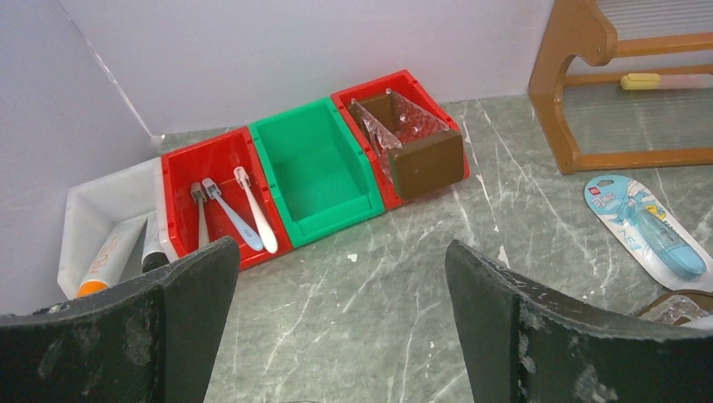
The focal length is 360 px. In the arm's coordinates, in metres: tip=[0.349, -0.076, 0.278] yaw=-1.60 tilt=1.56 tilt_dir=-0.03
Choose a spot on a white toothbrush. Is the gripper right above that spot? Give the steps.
White toothbrush: at (241, 175)
Where the gripper would land: (376, 388)
Error right in the image ≈ -0.181 m
Error up in the image ≈ 0.270 m
Image right, in the arm's axes = (cos(yaw), sin(yaw)) = (cos(-1.60), sin(-1.60)) = (-0.029, -1.000)
Image up, in the arm's axes = (-sin(yaw), cos(yaw)) = (1.000, -0.029)
Move = error right * image right + error up * image up = -0.181 * (-0.029, -1.000) + 0.270 * (1.000, -0.029) = (0.275, 0.173) m
Goal = tip + move = (0.349, -0.076) + (0.275, 0.173) = (0.624, 0.097) m
Distance to move = sqrt(0.275^2 + 0.173^2) = 0.325 m
Lined up (within 0.02 m)? 0.325 >= 0.02, so no
